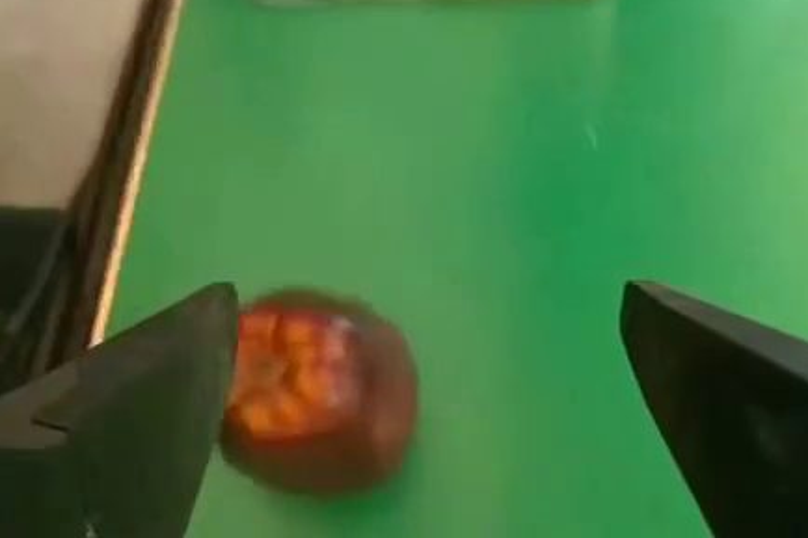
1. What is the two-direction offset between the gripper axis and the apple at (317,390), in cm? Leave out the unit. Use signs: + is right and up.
(-2.9, -4.7)
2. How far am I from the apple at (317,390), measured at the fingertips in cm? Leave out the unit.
6.5
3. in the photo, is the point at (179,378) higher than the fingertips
no
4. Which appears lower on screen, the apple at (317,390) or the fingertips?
the apple at (317,390)
